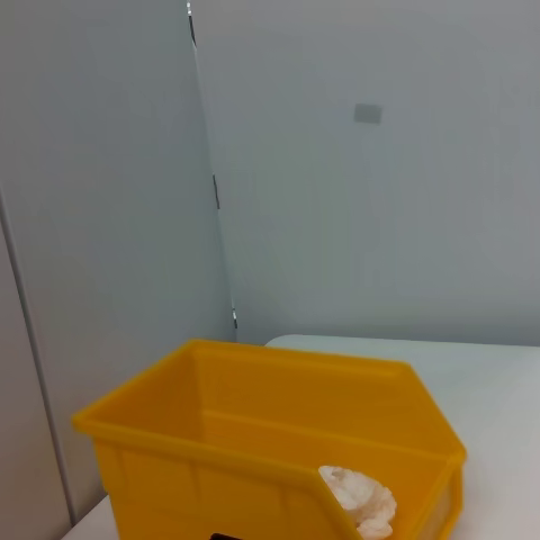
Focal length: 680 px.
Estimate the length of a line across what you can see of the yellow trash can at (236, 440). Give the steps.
Real span ≈ 24.0 cm
Edges: (92, 440), (459, 440)
Span in pixels = 459 - 92 = 367 px
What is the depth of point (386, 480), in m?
0.48
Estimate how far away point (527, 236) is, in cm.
74.0
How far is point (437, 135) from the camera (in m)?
0.74
